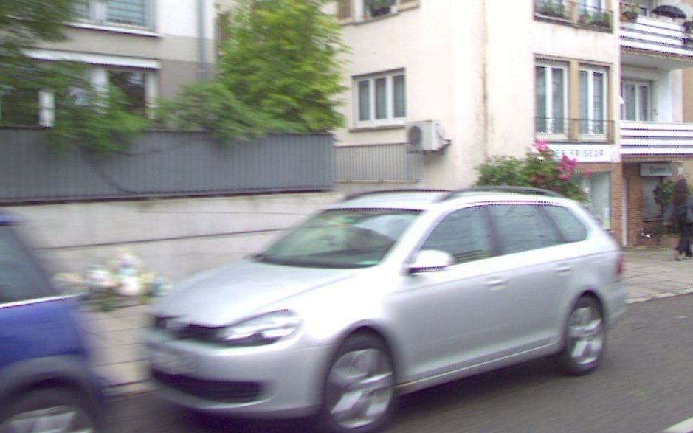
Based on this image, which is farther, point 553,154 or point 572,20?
point 572,20

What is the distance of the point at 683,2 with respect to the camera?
21995mm

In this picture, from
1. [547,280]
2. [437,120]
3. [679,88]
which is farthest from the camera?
[679,88]

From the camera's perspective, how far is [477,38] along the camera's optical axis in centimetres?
1765

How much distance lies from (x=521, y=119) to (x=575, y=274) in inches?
462

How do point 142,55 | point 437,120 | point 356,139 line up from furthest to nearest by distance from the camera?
point 356,139 → point 437,120 → point 142,55

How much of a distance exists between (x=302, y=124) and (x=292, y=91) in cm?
64

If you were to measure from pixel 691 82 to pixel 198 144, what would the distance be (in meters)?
22.7

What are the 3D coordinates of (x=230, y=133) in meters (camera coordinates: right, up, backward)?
(-1.64, 1.14, -10.19)

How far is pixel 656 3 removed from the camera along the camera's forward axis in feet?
76.0

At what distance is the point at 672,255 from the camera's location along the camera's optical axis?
15.9m

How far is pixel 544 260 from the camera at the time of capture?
230 inches

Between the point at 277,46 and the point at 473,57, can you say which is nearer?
the point at 277,46

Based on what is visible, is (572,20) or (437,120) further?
(572,20)

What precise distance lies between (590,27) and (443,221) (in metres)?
14.7

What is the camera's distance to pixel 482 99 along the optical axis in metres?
17.8

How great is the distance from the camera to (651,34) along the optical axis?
20.8m

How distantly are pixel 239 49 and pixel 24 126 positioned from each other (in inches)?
251

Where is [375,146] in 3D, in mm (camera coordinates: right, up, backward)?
(689, 1760, -19122)

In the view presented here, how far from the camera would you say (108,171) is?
8865 millimetres

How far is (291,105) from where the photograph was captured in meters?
11.8

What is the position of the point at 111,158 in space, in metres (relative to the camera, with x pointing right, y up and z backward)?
(-2.96, 0.71, -8.94)

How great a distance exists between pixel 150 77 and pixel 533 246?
9084 millimetres
